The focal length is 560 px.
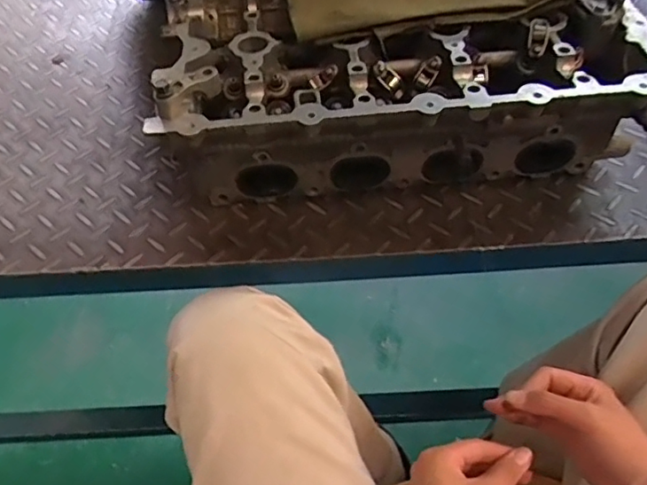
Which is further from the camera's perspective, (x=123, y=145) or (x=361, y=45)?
(x=123, y=145)

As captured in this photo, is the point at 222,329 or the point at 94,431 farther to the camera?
the point at 94,431

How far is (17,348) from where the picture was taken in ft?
4.058

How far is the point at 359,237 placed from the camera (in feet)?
1.820

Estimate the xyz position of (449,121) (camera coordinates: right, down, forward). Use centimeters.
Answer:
(10.9, -10.5, 48.9)

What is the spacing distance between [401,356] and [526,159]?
28.50 inches

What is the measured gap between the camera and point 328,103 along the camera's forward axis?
532 millimetres

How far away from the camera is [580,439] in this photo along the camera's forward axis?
17.79 inches

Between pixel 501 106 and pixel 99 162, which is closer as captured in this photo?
pixel 501 106

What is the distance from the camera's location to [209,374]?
446 millimetres

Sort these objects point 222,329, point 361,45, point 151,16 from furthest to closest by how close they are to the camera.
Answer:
point 151,16 → point 361,45 → point 222,329

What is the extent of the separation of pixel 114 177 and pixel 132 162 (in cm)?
2.7

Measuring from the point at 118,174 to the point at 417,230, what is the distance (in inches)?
13.07

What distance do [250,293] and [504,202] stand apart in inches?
10.78

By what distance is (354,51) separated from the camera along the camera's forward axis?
1.714 feet

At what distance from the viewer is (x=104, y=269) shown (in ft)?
1.761

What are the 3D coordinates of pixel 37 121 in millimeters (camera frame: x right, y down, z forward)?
(-348, -147, 669)

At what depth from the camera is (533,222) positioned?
564 millimetres

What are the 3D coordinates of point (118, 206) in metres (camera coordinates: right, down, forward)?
(-0.217, -0.039, 0.588)

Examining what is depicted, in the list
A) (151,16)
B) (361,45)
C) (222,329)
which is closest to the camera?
(222,329)

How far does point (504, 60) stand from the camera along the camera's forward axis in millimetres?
537

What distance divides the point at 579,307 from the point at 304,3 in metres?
0.887

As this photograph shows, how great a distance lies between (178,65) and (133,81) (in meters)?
0.246
